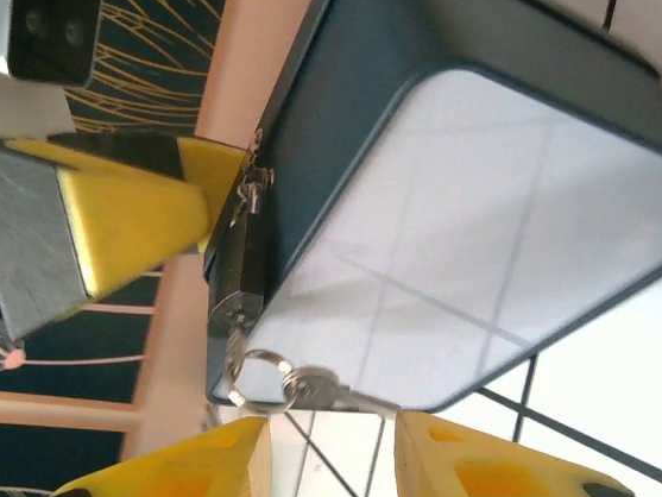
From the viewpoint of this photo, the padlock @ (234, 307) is 5.1 in away.
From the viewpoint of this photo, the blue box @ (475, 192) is 4.6 in away.
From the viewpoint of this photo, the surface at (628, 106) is 4.9 in away.
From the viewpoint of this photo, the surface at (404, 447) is 3.1 in away.
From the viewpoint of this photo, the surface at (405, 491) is 3.1 in away.
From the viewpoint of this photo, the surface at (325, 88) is 5.1 in away.
